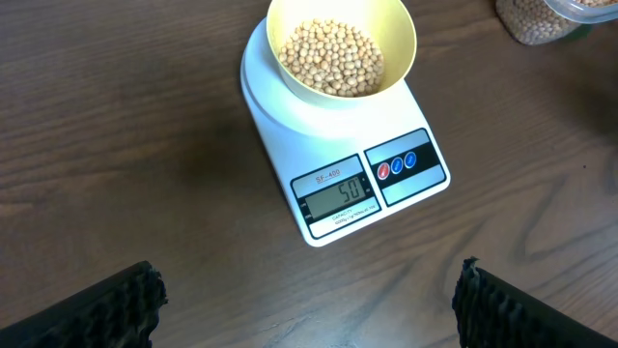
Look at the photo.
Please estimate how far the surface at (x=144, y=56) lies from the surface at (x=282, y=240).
~22.2 centimeters

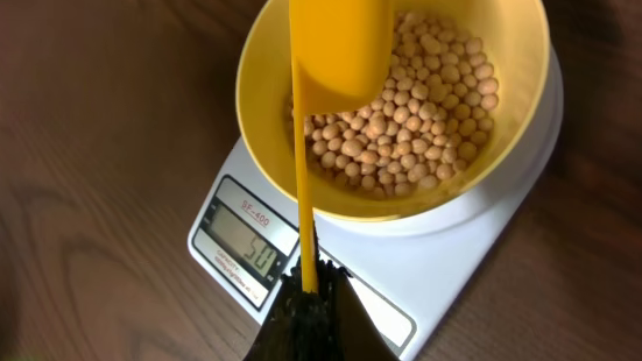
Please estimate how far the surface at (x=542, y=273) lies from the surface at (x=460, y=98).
~9.1 centimeters

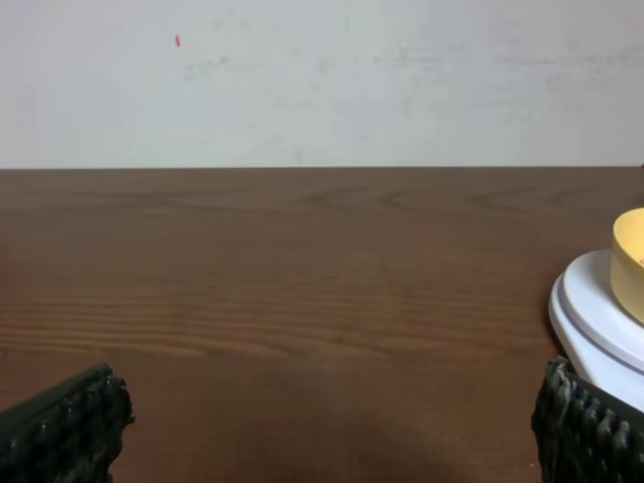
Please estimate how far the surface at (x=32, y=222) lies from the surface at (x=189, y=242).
~19.6 centimeters

